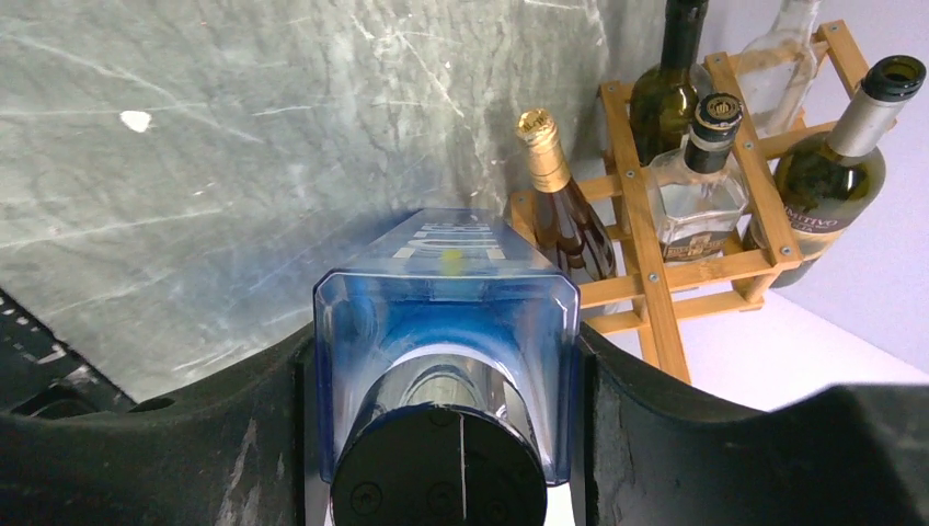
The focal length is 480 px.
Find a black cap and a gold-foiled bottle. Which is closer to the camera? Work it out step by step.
Black cap: at (718, 115), depth ≈ 30.2 cm
Gold-foiled bottle: at (575, 246), depth ≈ 42.4 cm
Compare the depths: 30.2 < 42.4
Answer: black cap
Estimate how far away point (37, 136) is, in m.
0.169
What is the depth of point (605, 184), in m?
0.451
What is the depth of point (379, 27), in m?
0.253
